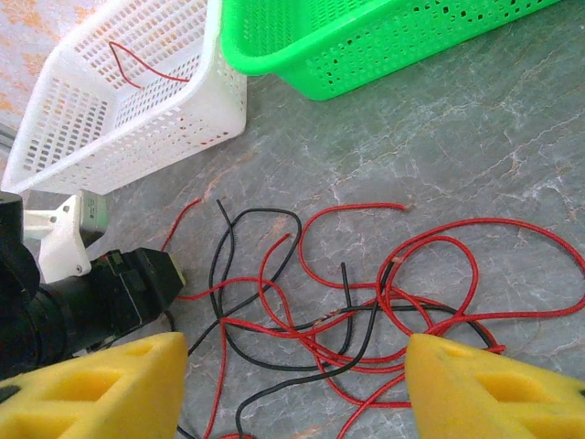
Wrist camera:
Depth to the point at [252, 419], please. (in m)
0.28 meters.
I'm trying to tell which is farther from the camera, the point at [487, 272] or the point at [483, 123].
The point at [483, 123].
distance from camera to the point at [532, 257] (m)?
0.22 meters.
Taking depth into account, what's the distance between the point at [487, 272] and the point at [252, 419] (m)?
0.21 meters.
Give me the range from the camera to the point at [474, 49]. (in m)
0.29 meters.
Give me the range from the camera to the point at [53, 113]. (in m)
0.51 meters.
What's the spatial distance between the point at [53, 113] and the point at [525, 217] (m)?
0.59 meters.
